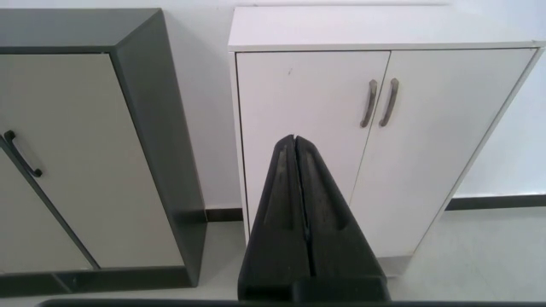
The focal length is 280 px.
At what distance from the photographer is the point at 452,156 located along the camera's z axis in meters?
0.613

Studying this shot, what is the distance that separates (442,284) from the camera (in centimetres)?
95.6

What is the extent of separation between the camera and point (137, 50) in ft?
1.686

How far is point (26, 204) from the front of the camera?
24.68 inches

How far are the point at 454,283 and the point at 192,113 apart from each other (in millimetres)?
1043

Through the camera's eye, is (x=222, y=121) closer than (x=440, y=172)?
No

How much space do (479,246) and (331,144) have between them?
925mm

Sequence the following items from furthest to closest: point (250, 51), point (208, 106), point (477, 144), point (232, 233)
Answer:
point (232, 233)
point (208, 106)
point (477, 144)
point (250, 51)

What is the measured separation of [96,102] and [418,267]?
3.579ft

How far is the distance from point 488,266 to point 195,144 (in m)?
1.133

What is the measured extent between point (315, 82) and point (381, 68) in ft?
0.372

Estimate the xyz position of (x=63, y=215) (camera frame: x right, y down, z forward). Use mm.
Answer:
(-494, 138, 657)

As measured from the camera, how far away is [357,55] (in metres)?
0.454

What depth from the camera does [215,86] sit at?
767mm

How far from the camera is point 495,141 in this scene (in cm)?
100.7

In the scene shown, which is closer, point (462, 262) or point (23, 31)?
point (23, 31)

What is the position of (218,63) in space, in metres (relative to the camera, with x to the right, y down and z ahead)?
(-0.139, -0.244, 0.729)

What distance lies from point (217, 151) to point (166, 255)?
34.2cm

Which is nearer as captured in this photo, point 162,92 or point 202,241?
point 162,92

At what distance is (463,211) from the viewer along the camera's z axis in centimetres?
117.2

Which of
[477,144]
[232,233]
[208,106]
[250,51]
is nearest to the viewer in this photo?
[250,51]

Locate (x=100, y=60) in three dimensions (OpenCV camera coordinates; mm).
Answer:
(-272, -153, 439)

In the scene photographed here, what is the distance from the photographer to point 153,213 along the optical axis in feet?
2.203
